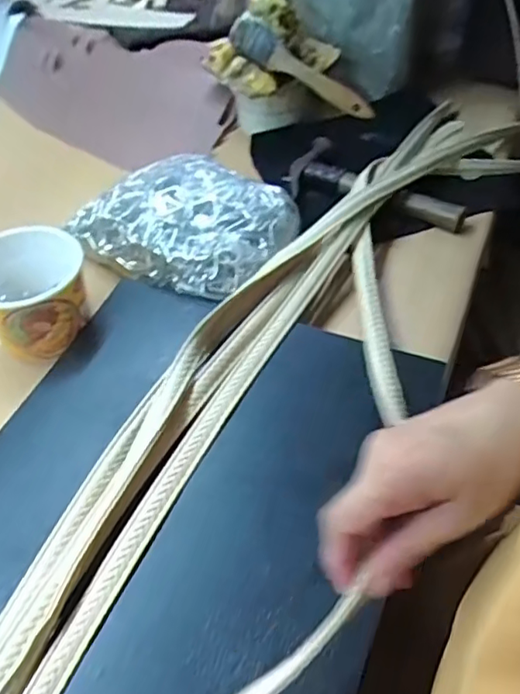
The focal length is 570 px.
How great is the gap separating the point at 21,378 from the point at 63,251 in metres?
0.115

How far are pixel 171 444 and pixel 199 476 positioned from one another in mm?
33

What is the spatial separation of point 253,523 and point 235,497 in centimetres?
2.3

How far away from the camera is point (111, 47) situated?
2.752ft

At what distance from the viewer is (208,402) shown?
436mm

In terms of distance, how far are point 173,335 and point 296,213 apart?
177 millimetres

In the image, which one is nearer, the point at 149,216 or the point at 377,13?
the point at 149,216

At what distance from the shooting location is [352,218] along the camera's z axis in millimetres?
544

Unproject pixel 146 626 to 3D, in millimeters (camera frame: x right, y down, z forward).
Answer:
(-68, 167, 327)

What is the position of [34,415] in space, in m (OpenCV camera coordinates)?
(-0.185, 0.057, 0.468)

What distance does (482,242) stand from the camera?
0.614 m

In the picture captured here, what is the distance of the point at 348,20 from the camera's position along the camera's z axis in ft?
2.281

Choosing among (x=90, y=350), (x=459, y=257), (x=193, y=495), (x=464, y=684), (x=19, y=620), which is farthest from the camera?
(x=459, y=257)

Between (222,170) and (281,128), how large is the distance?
16.7 centimetres

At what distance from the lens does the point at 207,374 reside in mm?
446

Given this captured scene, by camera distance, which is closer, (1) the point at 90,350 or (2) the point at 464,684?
(2) the point at 464,684

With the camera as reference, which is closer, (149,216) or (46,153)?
(149,216)

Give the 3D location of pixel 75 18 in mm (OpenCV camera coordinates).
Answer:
(-288, -507, 960)

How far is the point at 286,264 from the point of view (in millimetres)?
509

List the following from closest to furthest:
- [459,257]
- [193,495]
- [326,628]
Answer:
[326,628] < [193,495] < [459,257]

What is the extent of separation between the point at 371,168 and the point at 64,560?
0.470m

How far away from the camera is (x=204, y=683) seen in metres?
0.303

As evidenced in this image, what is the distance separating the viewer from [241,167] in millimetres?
708
